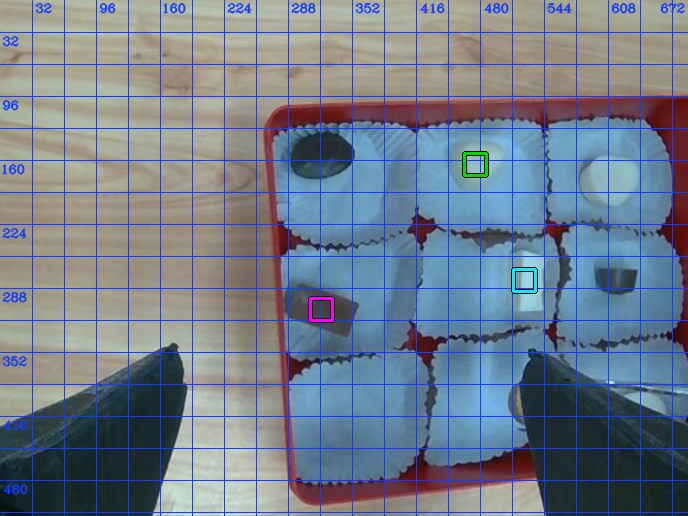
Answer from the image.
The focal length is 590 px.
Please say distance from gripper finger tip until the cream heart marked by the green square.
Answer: approximately 0.231 m
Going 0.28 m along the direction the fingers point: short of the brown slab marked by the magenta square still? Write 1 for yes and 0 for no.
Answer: 0
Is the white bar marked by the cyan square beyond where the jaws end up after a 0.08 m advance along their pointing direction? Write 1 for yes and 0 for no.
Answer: 1
